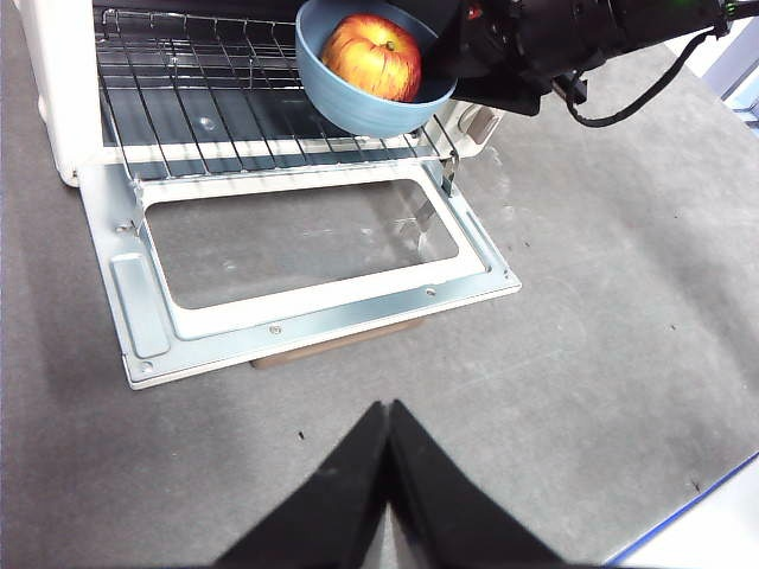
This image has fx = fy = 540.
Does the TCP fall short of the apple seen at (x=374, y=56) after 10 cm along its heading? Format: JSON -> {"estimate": true}
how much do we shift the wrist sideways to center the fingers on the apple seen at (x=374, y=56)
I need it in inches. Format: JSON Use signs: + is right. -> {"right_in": -0.4}
